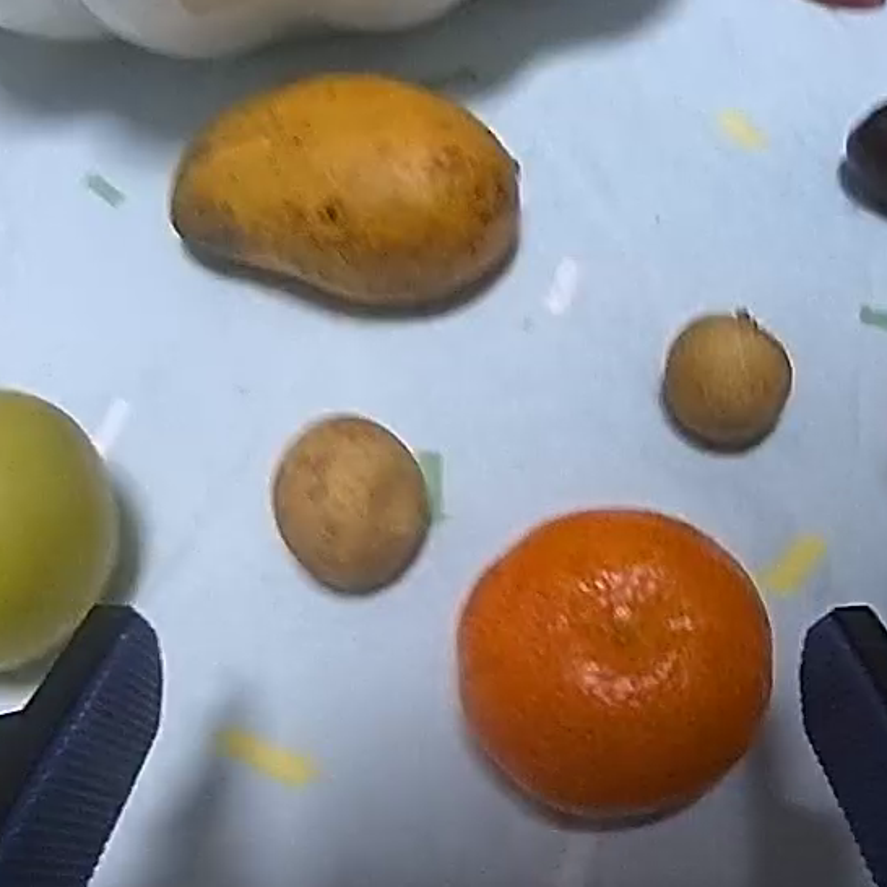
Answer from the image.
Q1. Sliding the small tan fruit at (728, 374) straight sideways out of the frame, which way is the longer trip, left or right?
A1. left

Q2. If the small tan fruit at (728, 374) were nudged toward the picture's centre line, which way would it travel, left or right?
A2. left

